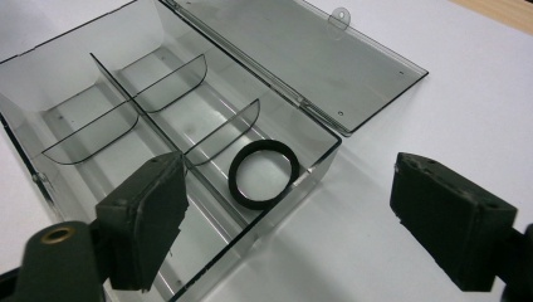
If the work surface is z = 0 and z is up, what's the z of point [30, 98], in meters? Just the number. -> 0.016
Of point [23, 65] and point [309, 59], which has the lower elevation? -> point [309, 59]
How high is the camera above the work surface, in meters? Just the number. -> 0.163
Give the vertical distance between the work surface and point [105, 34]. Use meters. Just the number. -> 0.034
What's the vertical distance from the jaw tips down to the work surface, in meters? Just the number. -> 0.061
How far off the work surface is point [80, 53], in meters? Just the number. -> 0.030
